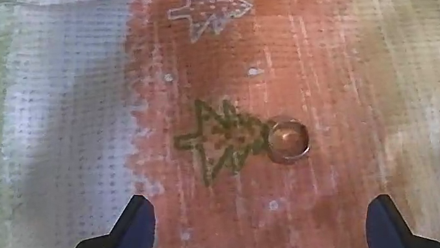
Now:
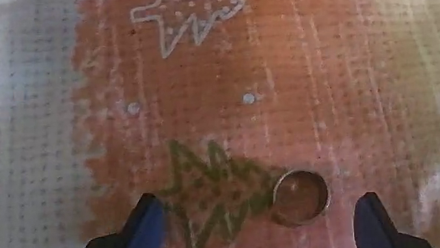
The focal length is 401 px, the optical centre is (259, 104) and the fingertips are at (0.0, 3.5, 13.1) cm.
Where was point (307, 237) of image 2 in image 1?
[294, 173]
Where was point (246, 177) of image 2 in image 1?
[250, 127]
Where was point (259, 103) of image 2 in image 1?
[261, 75]
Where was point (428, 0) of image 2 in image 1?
[394, 3]
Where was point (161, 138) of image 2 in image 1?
[188, 98]
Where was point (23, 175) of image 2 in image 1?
[83, 123]
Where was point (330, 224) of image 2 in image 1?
[312, 164]
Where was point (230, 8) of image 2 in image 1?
[241, 9]
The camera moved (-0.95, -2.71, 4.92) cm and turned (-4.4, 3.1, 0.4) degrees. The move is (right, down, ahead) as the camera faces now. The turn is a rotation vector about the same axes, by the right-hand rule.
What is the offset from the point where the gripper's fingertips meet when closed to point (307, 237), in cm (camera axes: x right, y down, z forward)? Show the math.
Match in image 1: (294, 173)
Lens distortion: small
With the camera's turn undone = (294, 173) rotated by (4.4, -3.1, -0.4) degrees = (272, 141)
Disparity in y = 141 - 237 = -96 px
Pixels from centre = 141 - 104 = 37 px
Depth = (focal length * move down - pixels from centre * move ahead) / disparity = (401 * (-2.71) - 37 * 4.92) / (-96) = (-1086.71 - 182.04) / (-96) = -1268.75 / (-96) = 13.2 cm
Right of the camera: about 1.7 cm
Down from the camera: about 4.6 cm
From the fingertips = (right, down, depth) - fingertips = (1.7, 4.6, 13.2) - (0.0, 3.5, 13.1) = (1.7, 1.1, 0.1) cm
If I closed now, would that point be between the fingertips? maybe
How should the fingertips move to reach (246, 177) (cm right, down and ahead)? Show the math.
Match in image 1: (250, 127)
Lens distortion: small
With the camera's turn undone = (250, 127) rotated by (4.4, -3.1, -0.4) degrees = (228, 96)
Disparity in y = 96 - 177 = -81 px
Pixels from centre = 96 - 104 = -8 px
Depth = (focal length * move down - pixels from centre * move ahead) / disparity = (401 * (-2.71) - (-8) * 4.92) / (-81) = (-1086.71 - (-39.36)) / (-81) = -1047.35 / (-81) = 12.9 cm
Right of the camera = (x - centre x) * depth / focal length = (246 - 259) * 12.9 / 401 = -0.4 cm
Down from the camera = (y - centre y) * depth / focal length = (177 - 104) * 12.9 / 401 = 2.3 cm
From the fingertips = (right, down, depth) - fingertips = (-0.4, 2.3, 12.9) - (0.0, 3.5, 13.1) = (-0.4, -1.2, -0.2) cm
If I closed now, would that point be between the fingertips? maybe
